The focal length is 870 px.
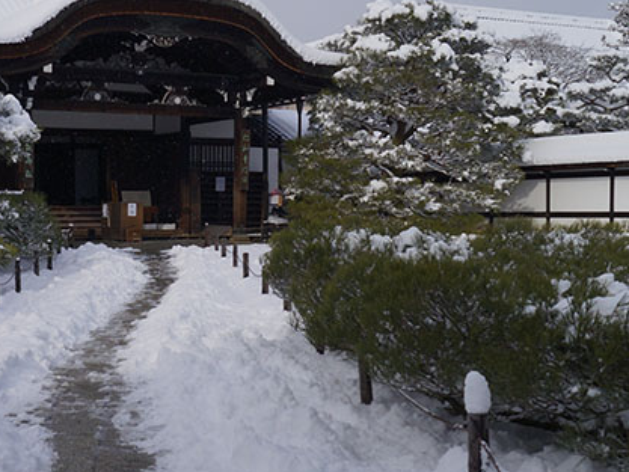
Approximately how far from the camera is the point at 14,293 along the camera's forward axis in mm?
14126

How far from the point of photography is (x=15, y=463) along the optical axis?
5972 millimetres

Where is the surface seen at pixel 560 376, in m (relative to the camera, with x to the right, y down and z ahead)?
(1.43, 0.84, 5.42)

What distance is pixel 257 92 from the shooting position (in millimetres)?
25209

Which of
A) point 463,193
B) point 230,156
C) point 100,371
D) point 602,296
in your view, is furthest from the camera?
point 230,156

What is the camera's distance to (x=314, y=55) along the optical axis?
2381 centimetres

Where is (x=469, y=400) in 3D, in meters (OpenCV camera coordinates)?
(0.89, 0.97, 5.26)

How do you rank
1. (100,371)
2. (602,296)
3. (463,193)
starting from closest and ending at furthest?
(602,296), (100,371), (463,193)

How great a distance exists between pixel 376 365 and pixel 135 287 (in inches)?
404

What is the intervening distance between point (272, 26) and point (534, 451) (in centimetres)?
1733

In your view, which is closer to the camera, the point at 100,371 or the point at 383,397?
the point at 383,397

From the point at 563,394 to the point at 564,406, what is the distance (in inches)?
5.9

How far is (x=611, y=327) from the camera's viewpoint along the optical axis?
5195mm

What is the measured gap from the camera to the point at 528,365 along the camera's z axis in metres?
5.45

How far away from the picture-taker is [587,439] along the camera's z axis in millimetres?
5589

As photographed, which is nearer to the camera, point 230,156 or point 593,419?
point 593,419

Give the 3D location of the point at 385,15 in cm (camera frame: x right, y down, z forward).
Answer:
(172, -564, 2325)

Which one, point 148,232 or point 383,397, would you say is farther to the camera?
point 148,232

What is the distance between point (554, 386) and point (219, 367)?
3905 millimetres

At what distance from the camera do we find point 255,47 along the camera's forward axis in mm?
22413

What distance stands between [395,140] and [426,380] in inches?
577

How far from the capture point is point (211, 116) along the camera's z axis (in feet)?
80.2

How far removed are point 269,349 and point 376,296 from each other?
10.4 ft
